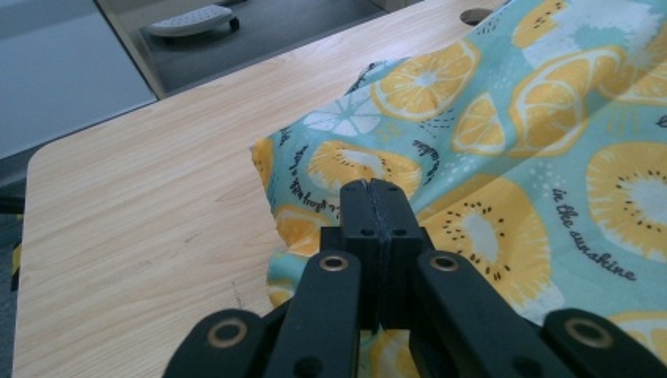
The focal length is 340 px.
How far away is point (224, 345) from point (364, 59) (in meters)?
0.40

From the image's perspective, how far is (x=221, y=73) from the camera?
147.6 centimetres

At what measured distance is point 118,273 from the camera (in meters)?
0.26

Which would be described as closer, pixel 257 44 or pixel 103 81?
pixel 103 81

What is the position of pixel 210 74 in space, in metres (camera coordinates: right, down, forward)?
(-0.536, -0.495, 1.473)

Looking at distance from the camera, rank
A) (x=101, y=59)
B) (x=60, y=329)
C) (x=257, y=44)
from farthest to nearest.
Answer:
(x=257, y=44) > (x=101, y=59) > (x=60, y=329)

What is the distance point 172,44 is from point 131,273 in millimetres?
1735

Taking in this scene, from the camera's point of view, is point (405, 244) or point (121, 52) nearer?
point (405, 244)

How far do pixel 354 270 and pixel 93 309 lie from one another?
0.857 ft

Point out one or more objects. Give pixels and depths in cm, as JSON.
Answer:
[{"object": "chair-base caster", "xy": [192, 19], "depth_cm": 159.9}]

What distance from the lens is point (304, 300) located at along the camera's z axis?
0.06 m

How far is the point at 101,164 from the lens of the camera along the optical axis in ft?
1.12

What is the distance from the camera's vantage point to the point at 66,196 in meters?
0.32

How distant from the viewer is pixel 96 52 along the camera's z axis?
3.603 ft

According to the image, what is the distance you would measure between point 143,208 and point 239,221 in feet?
0.30

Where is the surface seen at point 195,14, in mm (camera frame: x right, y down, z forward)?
(-658, -830, 1616)

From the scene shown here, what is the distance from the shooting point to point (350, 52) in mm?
421

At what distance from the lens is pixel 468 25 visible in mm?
430
